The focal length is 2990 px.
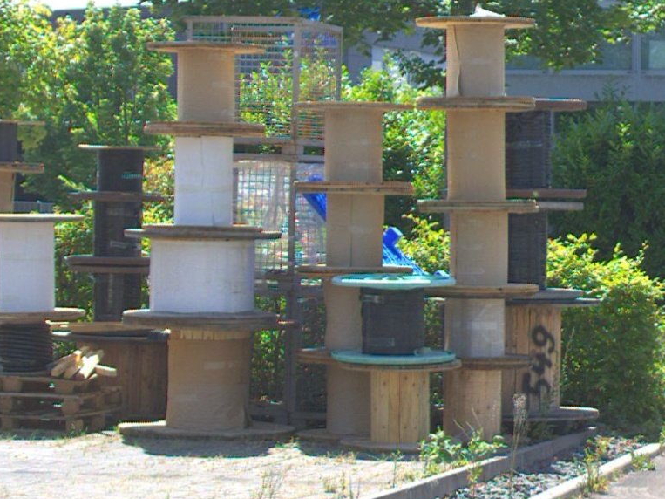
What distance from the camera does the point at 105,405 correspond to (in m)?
20.4

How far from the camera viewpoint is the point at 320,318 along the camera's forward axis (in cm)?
2077

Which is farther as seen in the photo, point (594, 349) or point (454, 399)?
point (594, 349)

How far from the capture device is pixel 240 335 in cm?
1991

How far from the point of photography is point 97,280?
75.7 feet

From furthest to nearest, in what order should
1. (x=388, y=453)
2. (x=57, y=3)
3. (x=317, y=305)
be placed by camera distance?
1. (x=57, y=3)
2. (x=317, y=305)
3. (x=388, y=453)

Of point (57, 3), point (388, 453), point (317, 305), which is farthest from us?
point (57, 3)

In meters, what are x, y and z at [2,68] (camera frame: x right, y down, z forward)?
(-4.51, -2.45, 41.16)

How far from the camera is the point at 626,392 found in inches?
863

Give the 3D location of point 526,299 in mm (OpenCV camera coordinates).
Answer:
(1274, 327, 19572)

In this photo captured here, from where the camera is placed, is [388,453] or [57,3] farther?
[57,3]

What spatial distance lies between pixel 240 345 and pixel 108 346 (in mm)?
1679

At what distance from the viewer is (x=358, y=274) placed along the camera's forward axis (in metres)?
19.7

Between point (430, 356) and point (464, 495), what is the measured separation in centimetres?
310

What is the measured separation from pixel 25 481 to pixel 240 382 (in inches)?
134

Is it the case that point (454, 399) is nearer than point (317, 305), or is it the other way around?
point (454, 399)

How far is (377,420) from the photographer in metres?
20.0

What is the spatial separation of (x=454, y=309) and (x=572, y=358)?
0.89m

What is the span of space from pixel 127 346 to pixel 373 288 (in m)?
2.88

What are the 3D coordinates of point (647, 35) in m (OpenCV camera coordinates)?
(3.64, -2.46, 34.46)

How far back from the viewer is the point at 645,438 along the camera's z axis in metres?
21.0

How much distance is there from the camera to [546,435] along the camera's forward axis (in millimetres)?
19003

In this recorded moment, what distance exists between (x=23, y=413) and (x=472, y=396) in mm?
3059
